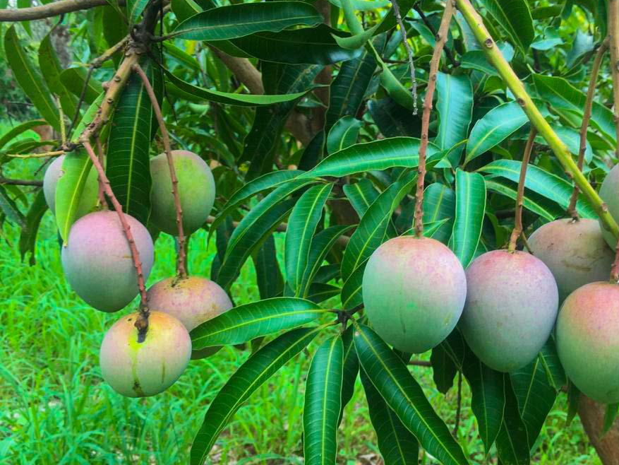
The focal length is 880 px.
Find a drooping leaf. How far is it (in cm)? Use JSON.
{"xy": [131, 149], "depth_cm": 87.0}
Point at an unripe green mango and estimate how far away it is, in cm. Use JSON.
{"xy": [607, 340], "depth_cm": 68.9}
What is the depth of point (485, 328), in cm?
71.9
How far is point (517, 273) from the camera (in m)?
0.713
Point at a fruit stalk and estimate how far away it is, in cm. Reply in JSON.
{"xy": [171, 169], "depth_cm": 83.0}
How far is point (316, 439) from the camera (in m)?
0.843
